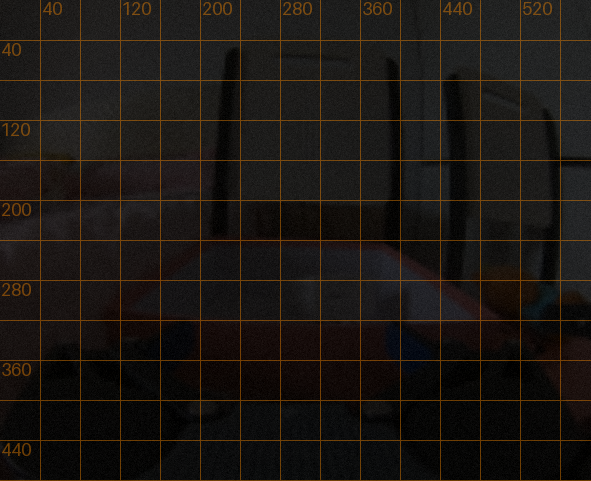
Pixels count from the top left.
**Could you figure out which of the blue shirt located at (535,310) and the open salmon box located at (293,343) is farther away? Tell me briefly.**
The blue shirt.

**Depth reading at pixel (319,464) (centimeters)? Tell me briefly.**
4.2 cm or so.

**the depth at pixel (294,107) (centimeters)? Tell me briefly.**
Estimated at 49.3 cm.

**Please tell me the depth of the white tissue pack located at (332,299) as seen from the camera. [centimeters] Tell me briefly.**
Depth: 32.7 cm.

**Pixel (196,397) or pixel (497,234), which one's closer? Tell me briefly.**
Pixel (196,397) is closer to the camera.

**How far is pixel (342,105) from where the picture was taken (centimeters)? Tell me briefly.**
49.3 cm, roughly.

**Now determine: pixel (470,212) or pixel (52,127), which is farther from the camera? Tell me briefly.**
Pixel (52,127) is deeper.

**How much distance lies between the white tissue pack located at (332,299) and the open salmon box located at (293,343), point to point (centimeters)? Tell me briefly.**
Close to 15.9 cm.

